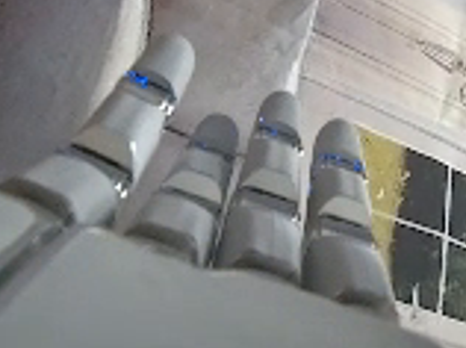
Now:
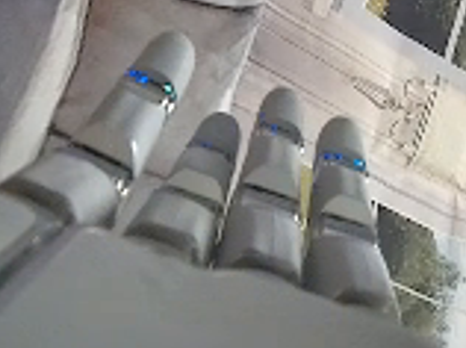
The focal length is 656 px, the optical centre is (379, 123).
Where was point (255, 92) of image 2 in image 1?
[321, 64]
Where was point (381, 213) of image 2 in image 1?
[456, 179]
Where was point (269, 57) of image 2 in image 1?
[334, 26]
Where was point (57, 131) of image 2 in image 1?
hidden
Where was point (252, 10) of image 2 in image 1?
out of view
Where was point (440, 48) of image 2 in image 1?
out of view
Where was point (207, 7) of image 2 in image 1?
out of view
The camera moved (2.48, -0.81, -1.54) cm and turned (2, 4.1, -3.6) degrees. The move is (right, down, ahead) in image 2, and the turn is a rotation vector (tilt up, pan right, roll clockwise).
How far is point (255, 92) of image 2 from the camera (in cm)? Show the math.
Match in image 1: (321, 64)
Lens distortion: small
With the camera's turn undone = (321, 64) rotated by (-2, -4.1, 3.6) degrees = (277, 82)
Disparity in x = 277 - 255 = 22 px
Pixels from centre = 277 - 379 = -102 px
Depth = (focal length * move right - pixels from centre * move ahead) / disparity = (656 * 2.48 - (-102) * (-1.54)) / 22 = (1626.88 - 157.08) / 22 = 1469.8 / 22 = 66.8 cm
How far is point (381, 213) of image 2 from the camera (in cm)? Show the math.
Match in image 1: (456, 179)
Lens distortion: small, but non-square pixels can throw off triangulation
Estimated depth ≈ 72.4 cm
